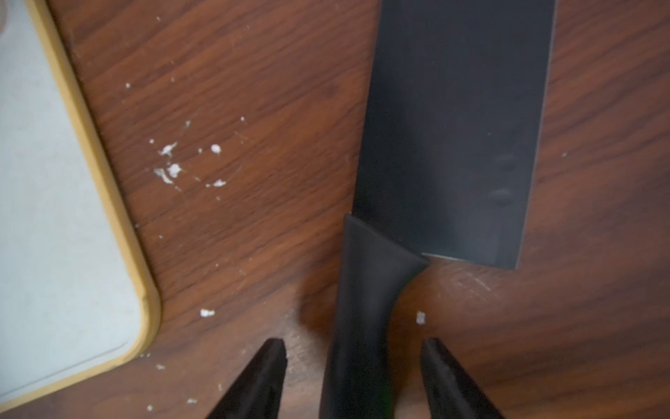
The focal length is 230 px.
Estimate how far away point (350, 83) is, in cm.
10.3
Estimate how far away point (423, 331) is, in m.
0.101
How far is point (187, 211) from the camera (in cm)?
11.5
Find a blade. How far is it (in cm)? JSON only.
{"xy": [459, 80], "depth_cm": 9.6}
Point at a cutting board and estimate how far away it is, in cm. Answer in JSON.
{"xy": [80, 303], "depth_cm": 12.2}
